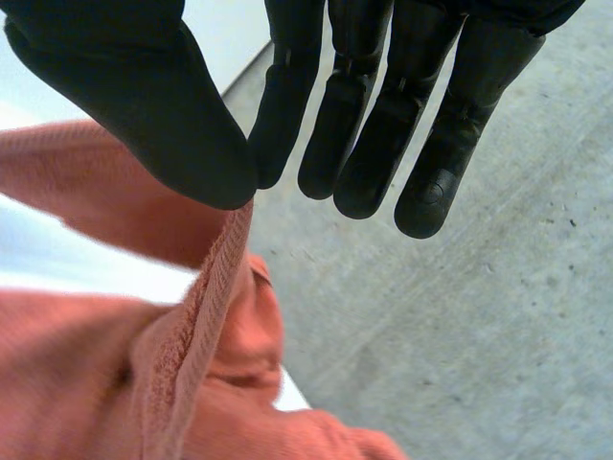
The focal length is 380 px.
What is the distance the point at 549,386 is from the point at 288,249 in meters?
0.40

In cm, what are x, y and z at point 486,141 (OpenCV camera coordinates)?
(26.5, -12.4, 54.3)

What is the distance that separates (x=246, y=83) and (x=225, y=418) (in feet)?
2.25

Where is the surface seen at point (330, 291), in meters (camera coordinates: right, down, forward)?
(0.043, 0.101, 0.586)

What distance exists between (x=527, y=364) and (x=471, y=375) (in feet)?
0.21

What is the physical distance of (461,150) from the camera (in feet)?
0.39

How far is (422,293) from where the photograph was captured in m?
0.53

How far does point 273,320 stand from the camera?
39.6 centimetres

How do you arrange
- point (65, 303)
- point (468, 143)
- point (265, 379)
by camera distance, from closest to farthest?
point (468, 143), point (65, 303), point (265, 379)

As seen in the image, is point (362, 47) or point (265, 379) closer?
point (362, 47)

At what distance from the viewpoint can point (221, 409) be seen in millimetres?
295

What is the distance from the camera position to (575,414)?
0.42 m

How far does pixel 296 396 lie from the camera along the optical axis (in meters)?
0.54

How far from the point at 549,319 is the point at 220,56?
721 millimetres

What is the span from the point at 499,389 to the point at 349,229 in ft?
0.97

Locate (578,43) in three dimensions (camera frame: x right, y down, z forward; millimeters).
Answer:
(384, -255, 521)

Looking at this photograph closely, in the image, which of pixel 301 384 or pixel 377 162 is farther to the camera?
pixel 301 384

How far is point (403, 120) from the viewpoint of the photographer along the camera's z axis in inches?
5.10

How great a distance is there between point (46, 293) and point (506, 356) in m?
0.49

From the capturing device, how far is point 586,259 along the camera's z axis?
1.478ft

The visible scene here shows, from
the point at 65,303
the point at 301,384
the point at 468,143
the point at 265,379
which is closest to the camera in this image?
the point at 468,143

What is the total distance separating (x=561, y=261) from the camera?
462 millimetres

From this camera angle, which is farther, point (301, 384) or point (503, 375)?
point (301, 384)
